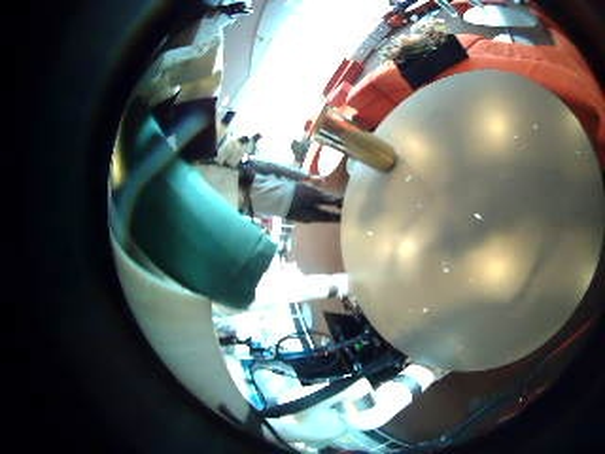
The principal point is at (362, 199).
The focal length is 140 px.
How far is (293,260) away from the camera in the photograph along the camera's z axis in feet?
12.83

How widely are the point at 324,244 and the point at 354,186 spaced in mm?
2155

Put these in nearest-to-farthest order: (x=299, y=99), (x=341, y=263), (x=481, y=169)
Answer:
(x=481, y=169) < (x=341, y=263) < (x=299, y=99)

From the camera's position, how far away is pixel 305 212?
4.112 ft

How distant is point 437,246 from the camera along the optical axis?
1.003 feet

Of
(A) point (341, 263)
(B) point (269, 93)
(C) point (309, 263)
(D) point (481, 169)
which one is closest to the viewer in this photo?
(D) point (481, 169)

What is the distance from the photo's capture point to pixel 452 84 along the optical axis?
1.098ft

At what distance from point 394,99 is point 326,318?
6.039 ft

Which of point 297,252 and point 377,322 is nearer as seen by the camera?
point 377,322

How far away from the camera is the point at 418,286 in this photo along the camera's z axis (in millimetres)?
312

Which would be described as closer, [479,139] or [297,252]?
[479,139]

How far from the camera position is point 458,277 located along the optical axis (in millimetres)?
247

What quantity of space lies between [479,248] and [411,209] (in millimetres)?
205

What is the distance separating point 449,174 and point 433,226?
0.14 metres

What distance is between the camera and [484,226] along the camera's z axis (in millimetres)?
233

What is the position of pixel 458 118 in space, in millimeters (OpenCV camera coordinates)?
(270, -231, 316)

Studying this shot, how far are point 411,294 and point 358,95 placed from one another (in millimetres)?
1767

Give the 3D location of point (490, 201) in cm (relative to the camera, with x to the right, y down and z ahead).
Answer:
(26.7, 0.3, 23.2)

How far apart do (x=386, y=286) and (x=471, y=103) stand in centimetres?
59.6

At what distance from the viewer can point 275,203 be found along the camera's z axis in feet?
3.44

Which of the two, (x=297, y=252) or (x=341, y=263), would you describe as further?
(x=297, y=252)

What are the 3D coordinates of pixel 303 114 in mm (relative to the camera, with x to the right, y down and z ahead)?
(-2202, -3160, 4502)

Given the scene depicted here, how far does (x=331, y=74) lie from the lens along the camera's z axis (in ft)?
12.39
